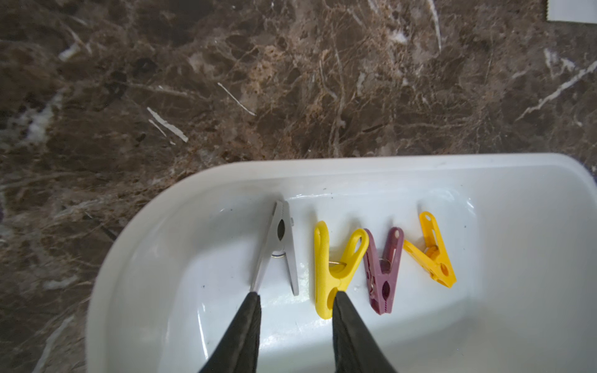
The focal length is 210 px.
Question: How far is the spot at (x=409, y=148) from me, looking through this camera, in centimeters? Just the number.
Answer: 16.0

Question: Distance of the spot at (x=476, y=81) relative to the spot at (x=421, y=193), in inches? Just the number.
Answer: 4.1

